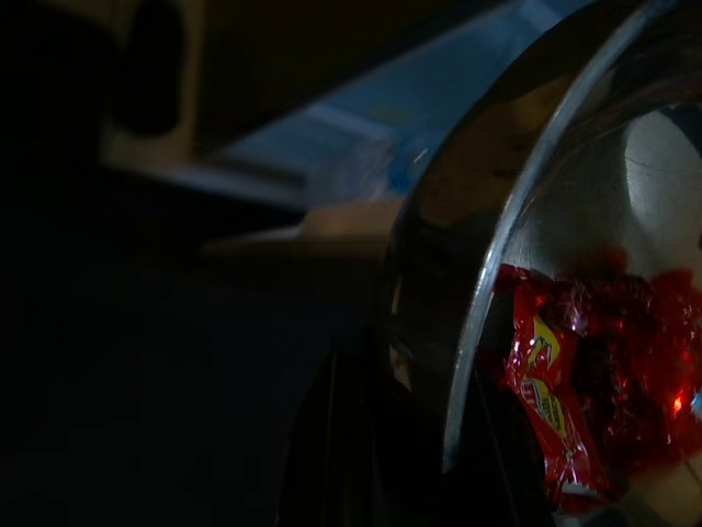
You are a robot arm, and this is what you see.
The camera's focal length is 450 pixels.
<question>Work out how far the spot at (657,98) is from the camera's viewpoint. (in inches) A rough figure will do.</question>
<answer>About 5 inches.</answer>
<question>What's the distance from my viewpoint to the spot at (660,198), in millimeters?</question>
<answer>It's 145 millimeters away.</answer>
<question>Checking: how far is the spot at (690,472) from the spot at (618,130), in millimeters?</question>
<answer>Just about 112 millimeters.</answer>
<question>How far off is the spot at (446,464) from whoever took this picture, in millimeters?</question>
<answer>It's about 69 millimeters away.</answer>
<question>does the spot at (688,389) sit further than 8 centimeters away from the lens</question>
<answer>Yes</answer>
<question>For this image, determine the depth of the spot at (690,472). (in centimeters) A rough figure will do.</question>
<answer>The spot at (690,472) sits about 14 centimeters away.</answer>
